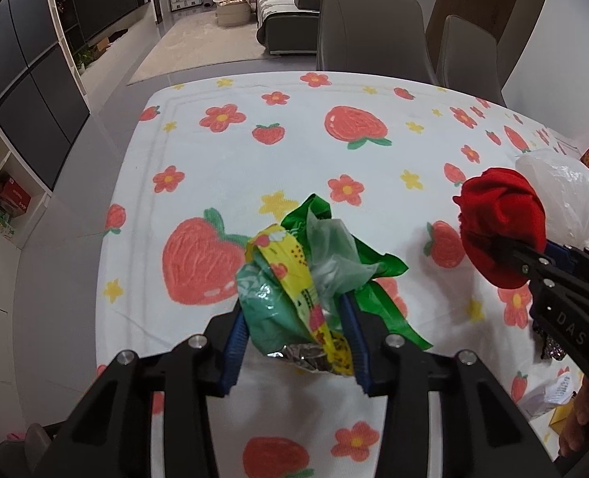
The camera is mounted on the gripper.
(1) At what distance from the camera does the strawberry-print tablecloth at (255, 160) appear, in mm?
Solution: 233 millimetres
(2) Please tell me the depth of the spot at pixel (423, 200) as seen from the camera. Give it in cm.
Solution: 22.6 centimetres
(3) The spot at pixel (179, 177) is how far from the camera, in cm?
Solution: 22.1 centimetres
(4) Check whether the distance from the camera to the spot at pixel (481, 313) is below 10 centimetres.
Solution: nope
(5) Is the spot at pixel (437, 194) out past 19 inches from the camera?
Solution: nope
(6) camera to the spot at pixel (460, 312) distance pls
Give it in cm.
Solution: 17.8 centimetres
